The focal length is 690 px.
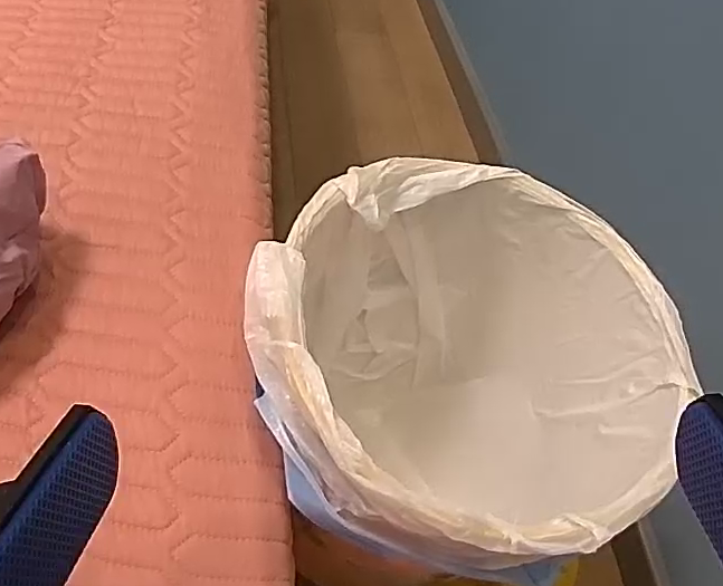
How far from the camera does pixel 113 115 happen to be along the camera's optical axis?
423 millimetres

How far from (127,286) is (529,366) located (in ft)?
0.967

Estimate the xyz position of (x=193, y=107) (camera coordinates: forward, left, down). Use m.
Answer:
(0.446, 0.113, -0.122)

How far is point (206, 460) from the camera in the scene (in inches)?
12.23

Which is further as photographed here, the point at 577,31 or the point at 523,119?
the point at 523,119

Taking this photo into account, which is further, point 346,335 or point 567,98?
point 567,98

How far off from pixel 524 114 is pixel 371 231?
0.793 m

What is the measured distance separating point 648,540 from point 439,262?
0.538 metres

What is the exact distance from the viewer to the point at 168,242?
374 millimetres

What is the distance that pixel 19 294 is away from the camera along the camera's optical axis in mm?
329

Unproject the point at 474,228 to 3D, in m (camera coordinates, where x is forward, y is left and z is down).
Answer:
(0.455, -0.074, -0.042)

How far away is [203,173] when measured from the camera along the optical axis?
0.413 m

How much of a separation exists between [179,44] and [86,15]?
8.8 centimetres

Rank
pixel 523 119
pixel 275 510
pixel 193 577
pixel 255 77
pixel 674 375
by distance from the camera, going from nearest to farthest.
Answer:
pixel 193 577 < pixel 275 510 < pixel 674 375 < pixel 255 77 < pixel 523 119

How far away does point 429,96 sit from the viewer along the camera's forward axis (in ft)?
4.365

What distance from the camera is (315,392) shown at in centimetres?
29.5

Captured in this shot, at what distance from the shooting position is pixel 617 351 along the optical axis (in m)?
0.430

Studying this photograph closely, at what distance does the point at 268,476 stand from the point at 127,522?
7.1cm

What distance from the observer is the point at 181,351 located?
33.8 cm

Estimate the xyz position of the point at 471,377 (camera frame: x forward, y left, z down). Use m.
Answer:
(0.513, -0.081, 0.064)

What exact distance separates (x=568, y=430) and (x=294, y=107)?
3.076 ft

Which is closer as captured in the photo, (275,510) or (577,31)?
(275,510)

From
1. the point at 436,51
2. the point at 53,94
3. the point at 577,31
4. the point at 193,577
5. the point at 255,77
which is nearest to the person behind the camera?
the point at 193,577
